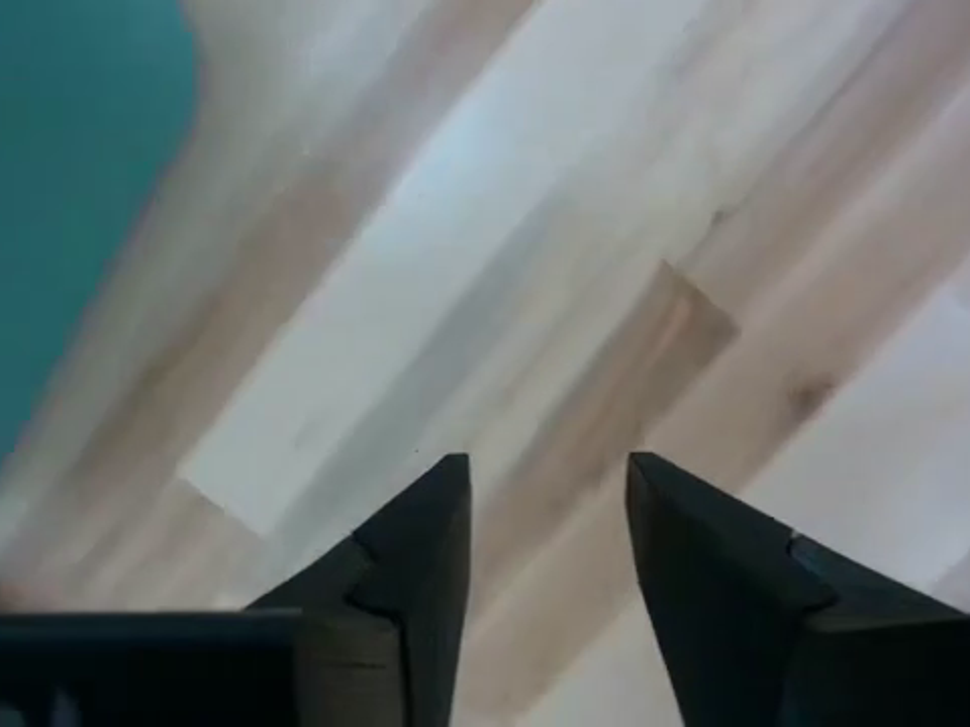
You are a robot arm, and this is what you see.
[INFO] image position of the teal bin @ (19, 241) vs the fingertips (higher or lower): Higher.
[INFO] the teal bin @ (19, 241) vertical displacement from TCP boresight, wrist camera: Up by 31 mm.
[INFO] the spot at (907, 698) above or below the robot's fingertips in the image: Below.
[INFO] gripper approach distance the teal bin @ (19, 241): 67 mm.
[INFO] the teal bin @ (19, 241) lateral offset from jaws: Left by 129 mm.
